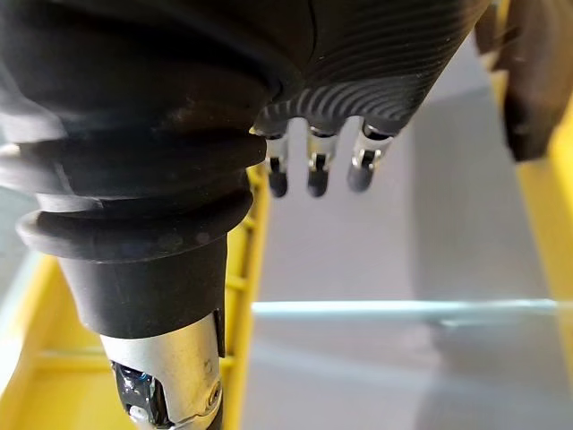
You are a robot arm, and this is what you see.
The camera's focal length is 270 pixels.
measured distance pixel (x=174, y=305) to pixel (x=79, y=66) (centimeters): 5.4
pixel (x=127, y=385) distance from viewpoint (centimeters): 7.9
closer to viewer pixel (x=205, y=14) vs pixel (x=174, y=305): pixel (x=205, y=14)
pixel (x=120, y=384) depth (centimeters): 8.0
